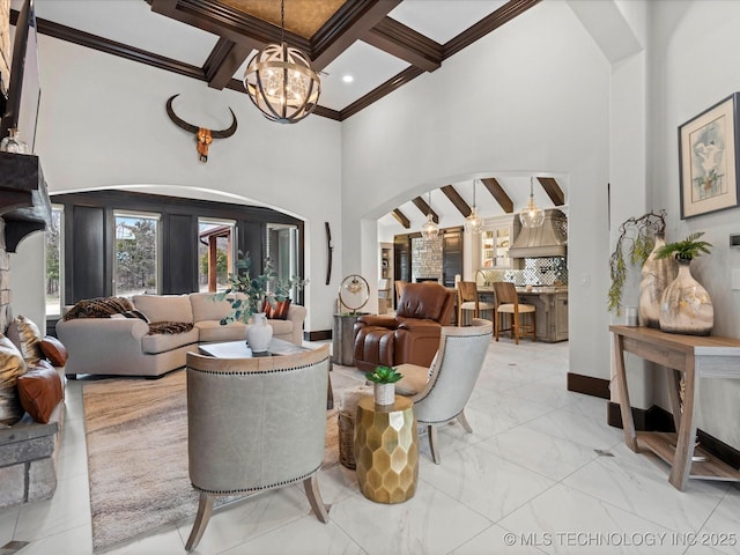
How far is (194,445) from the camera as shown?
62.4 inches

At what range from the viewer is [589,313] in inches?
147

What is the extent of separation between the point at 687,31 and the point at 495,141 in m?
2.03

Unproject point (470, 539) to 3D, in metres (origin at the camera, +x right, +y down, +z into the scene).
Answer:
(0.43, 1.13, 1.65)

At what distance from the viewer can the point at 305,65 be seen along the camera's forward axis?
3.73 meters

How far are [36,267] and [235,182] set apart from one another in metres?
2.64

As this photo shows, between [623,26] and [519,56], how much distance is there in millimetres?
1623

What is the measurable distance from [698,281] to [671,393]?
751 millimetres

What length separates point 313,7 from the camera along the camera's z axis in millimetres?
4082

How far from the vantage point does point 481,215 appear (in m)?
9.21

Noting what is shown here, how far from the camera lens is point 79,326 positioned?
4129 millimetres

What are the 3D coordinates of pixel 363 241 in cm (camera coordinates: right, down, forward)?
(-11, -62, 657)

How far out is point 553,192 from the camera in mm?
7625

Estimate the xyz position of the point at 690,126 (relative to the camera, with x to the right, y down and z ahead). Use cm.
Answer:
(207, -98, 248)

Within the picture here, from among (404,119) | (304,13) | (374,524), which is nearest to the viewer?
(374,524)

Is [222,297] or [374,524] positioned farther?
[222,297]

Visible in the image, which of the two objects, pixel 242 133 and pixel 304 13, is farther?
pixel 242 133

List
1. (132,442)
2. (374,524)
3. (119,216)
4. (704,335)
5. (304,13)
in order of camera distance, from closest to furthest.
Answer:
(374,524) → (704,335) → (132,442) → (304,13) → (119,216)

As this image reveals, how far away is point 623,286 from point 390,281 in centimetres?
934

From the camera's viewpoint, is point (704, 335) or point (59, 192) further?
point (59, 192)

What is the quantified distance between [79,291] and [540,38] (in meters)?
7.87

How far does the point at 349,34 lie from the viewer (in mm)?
4199

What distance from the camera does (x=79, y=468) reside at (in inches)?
91.0
